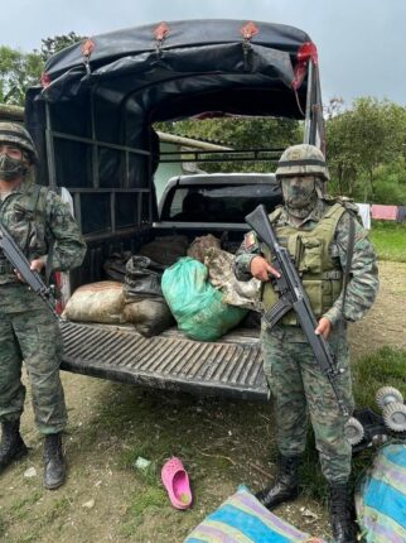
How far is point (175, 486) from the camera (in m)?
2.36
